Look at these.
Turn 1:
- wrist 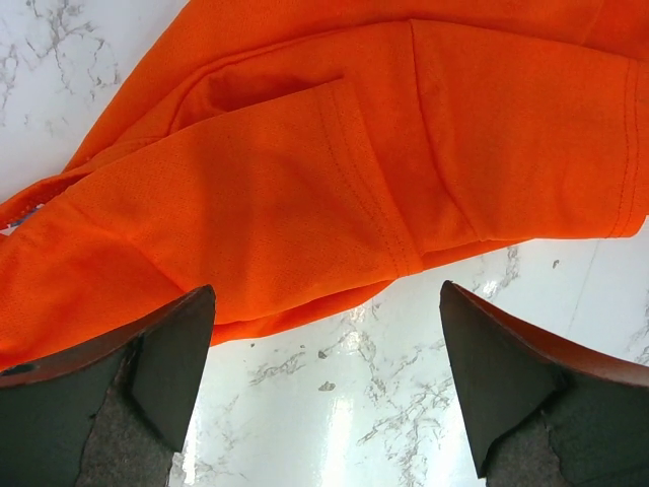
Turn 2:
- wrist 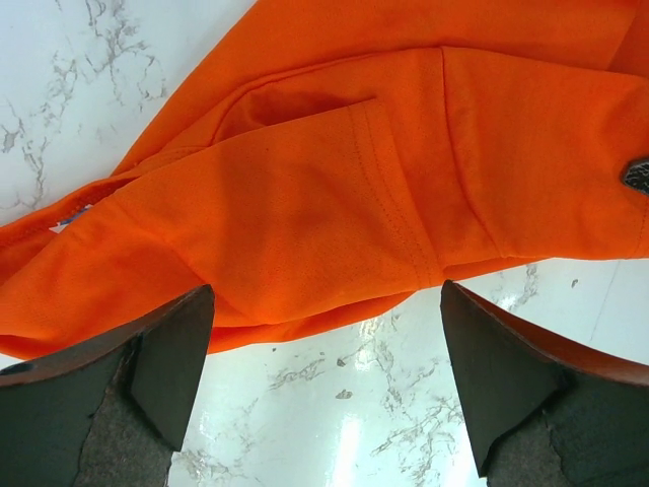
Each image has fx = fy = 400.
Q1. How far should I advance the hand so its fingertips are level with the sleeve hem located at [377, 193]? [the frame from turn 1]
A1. About 6.0cm

